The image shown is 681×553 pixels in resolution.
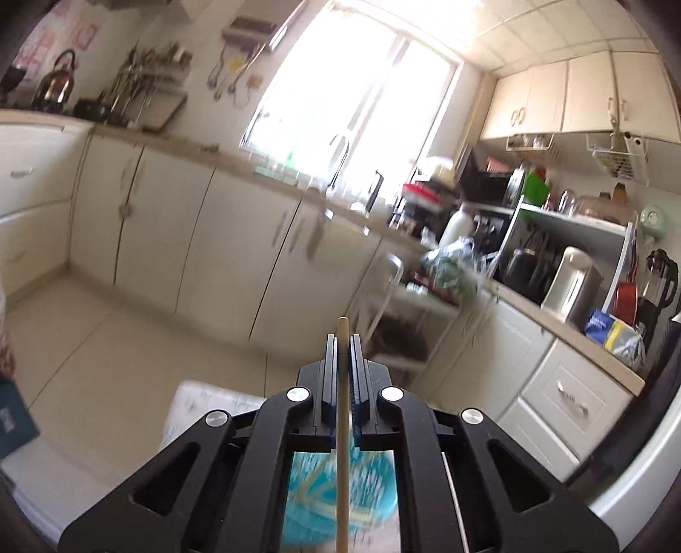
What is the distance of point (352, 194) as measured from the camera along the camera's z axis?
1567mm

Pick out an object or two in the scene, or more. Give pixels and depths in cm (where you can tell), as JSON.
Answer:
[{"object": "wooden chopstick", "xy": [342, 425]}, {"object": "teal cut-out basket", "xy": [374, 495], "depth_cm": 19.1}, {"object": "cluttered counter", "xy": [553, 315]}]

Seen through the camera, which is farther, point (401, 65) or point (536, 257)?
point (401, 65)

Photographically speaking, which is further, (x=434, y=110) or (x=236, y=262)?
(x=434, y=110)

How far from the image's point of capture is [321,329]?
1.174 m

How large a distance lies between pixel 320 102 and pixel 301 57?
1.216 ft

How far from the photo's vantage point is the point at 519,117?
110.2 cm

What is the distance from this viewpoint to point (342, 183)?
1.520 m

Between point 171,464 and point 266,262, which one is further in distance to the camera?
point 266,262

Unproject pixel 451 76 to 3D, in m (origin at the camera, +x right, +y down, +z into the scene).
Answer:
(0.866, -1.539, 1.435)

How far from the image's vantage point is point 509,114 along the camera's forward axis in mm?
1196

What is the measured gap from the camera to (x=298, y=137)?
1.421 meters

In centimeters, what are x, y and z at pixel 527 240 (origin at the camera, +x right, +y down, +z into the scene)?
(99.2, -18.9, 110.5)

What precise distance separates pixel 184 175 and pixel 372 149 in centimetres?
115.4

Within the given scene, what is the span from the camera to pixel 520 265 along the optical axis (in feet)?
3.135

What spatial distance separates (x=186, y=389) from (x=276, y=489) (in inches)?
15.82

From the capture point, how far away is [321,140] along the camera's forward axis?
57.29 inches

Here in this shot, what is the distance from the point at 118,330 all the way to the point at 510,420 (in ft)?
4.924
